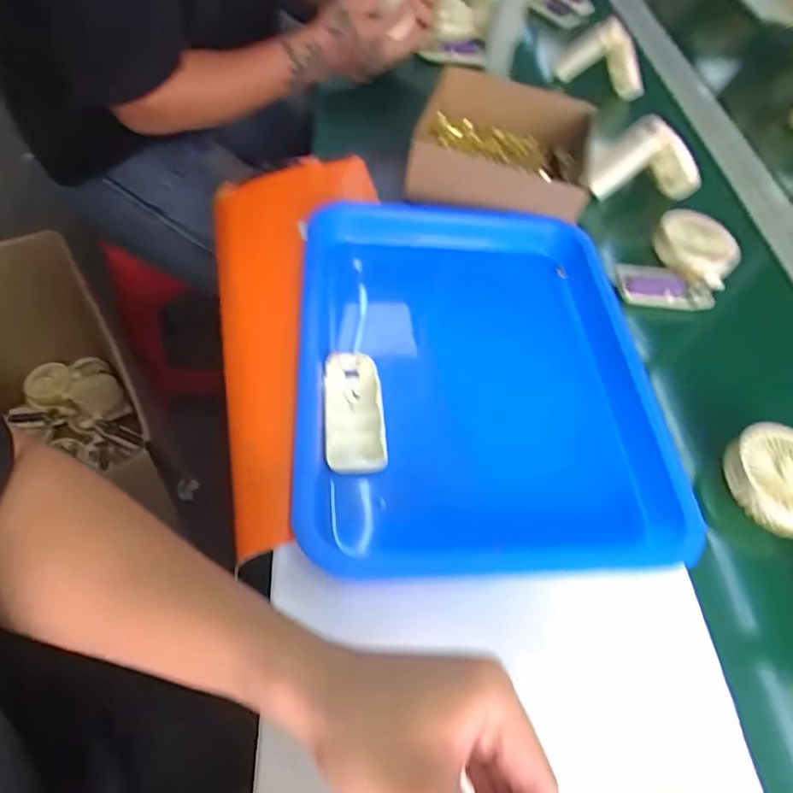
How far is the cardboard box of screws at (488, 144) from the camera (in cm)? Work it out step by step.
Opposite edges: (414, 131), (588, 154)
Actual size: about 21.3 cm
Size in the image = sqrt((588 - 414)^2 + (154 - 131)^2) = 176 px
Focal length: about 530 px
Depth = focal length * actual size / size in the image = 530 * 21.3 / 176 = 64.1 cm
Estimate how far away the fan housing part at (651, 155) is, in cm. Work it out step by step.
Opposite edges: (586, 169), (698, 169)
Actual size: about 14.3 cm
Size in the image = 698 - 586 = 112 px
Depth = focal length * actual size / size in the image = 530 * 14.3 / 112 = 67.7 cm
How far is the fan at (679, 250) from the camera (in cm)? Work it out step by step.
Opposite edges: (616, 265), (739, 264)
Actual size: about 13.9 cm
Size in the image = sqrt((739 - 616)^2 + (265 - 264)^2) = 123 px
Depth = focal length * actual size / size in the image = 530 * 13.9 / 123 = 59.9 cm
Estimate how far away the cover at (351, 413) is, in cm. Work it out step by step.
Opposite edges: (353, 353), (356, 474)
Actual size: about 10.0 cm
Size in the image = sqrt((356 - 353)^2 + (474 - 353)^2) = 121 px
Depth = focal length * actual size / size in the image = 530 * 10.0 / 121 = 43.8 cm
